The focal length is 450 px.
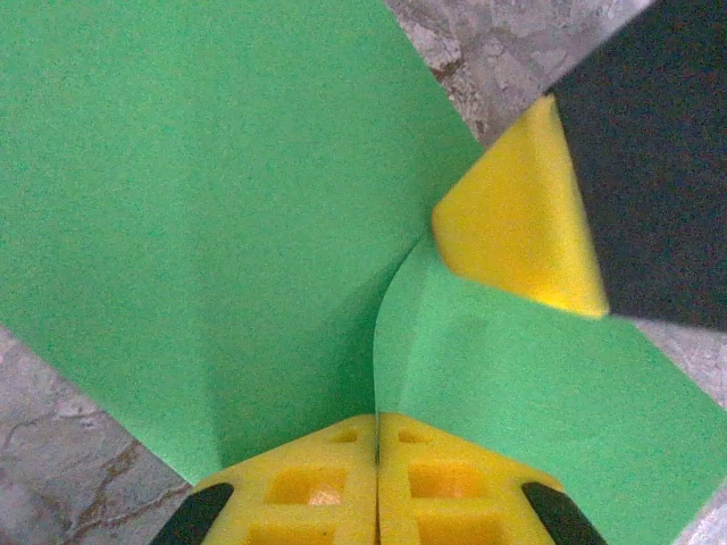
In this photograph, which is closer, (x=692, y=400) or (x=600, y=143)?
(x=600, y=143)

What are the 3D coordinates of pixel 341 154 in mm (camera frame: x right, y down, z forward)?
(-6, -24, 92)

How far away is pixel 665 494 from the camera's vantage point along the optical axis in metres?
0.134

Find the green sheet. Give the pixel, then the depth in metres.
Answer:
(206, 193), 0.081 metres

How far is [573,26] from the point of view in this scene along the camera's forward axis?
124 millimetres

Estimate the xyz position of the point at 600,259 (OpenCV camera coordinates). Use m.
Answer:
(0.034, -0.002, 0.065)

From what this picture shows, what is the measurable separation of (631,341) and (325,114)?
106mm

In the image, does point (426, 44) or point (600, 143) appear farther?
point (426, 44)

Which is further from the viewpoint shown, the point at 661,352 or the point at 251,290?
the point at 661,352

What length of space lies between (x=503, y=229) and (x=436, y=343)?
33mm

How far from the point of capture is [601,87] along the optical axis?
62 mm

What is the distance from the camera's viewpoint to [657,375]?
0.133 m

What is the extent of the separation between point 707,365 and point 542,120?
13.2cm

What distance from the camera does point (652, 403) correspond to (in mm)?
132

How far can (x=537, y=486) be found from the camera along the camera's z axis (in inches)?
2.47

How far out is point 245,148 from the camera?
0.084 meters

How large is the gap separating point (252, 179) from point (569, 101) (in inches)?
2.18

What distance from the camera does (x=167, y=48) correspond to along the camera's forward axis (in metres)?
0.079
